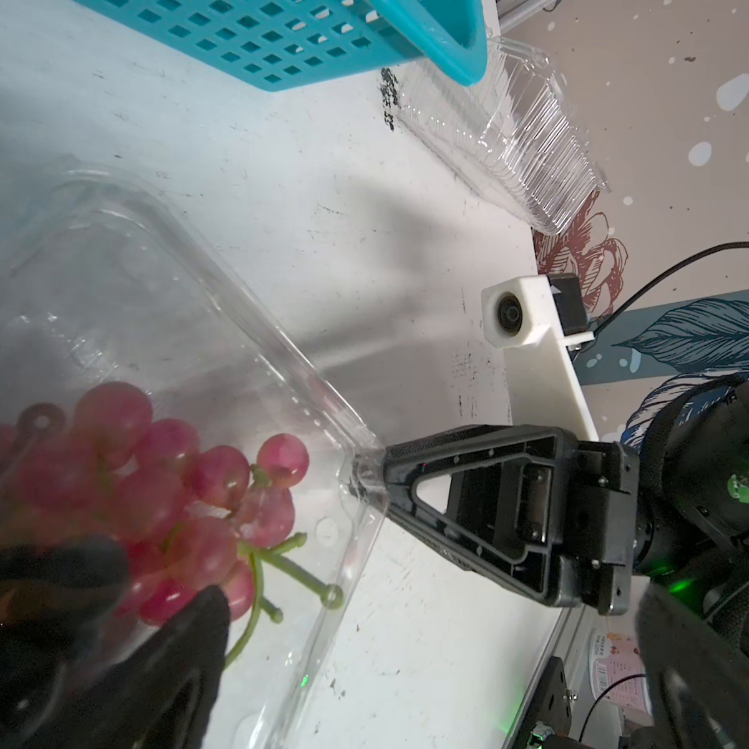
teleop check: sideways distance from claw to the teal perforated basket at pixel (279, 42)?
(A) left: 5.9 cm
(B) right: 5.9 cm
(A)
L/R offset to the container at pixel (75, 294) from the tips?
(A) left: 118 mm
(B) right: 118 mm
(A)
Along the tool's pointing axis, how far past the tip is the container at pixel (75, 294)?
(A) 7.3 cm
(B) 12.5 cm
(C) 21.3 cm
(A)
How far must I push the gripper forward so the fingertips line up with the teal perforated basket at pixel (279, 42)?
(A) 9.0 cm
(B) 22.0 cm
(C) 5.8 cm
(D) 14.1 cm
(D)
